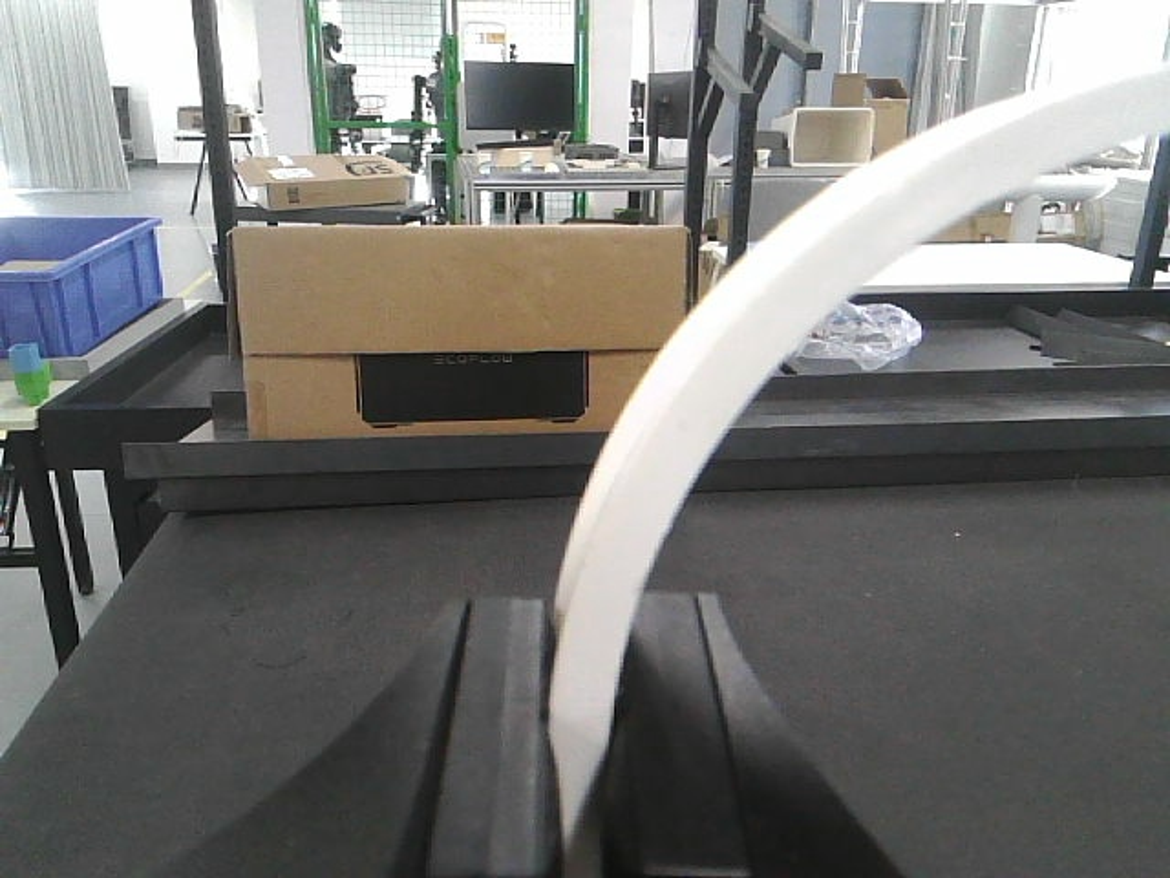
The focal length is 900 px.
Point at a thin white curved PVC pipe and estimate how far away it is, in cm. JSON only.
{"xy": [732, 330], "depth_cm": 8.3}
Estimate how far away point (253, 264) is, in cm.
87.2
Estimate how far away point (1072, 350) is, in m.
1.734
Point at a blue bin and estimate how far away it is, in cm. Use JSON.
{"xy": [64, 275], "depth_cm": 139.4}
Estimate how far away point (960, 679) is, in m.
0.683
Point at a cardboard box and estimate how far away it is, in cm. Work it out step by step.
Location: (459, 337)
Opposite edges: (459, 225), (461, 434)
Size in the image = sqrt((461 - 459)^2 + (434 - 225)^2) = 209 px
Real size: about 21.4 cm
Distance from the camera = focal length * real size / size in the image = 900 * 21.4 / 209 = 92.2 cm
